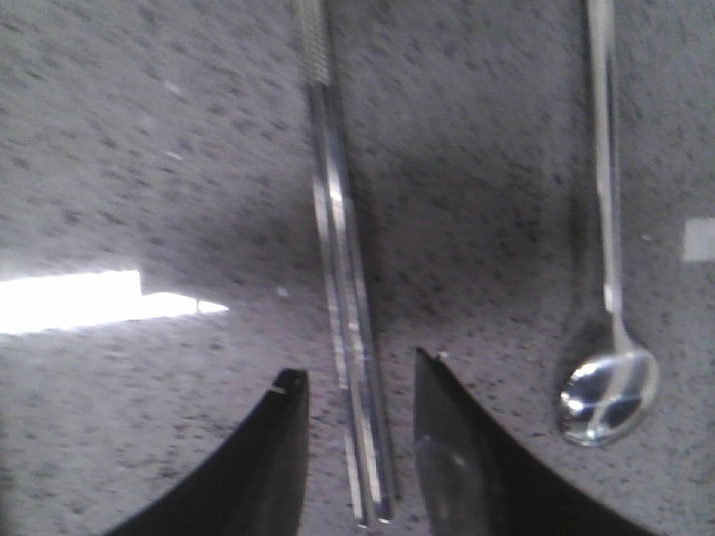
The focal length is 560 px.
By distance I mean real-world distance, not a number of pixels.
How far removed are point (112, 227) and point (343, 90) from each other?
80mm

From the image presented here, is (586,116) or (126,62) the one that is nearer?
(126,62)

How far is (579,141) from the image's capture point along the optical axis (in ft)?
0.599

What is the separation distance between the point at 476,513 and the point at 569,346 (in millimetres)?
140

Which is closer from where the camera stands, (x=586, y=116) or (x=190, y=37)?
(x=190, y=37)

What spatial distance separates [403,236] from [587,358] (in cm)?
8.1

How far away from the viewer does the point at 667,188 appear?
0.191 metres

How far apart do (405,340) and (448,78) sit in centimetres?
8.5

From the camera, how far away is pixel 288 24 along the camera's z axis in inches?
6.39

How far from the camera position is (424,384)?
109mm

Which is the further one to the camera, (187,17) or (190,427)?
(190,427)

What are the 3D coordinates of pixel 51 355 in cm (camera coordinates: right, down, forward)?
(-9.3, 2.6, 17.1)

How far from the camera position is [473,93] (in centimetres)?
17.4

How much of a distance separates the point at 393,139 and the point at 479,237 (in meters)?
0.043

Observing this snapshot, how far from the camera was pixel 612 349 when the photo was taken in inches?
7.76

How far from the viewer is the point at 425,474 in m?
0.109

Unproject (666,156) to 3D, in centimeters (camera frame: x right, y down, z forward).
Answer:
(10.4, -3.7, 18.9)

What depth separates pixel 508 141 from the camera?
7.06 inches

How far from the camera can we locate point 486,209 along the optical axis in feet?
0.600

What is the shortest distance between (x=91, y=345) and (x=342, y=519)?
103 millimetres

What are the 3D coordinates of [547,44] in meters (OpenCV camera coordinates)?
(0.060, -0.070, 0.175)
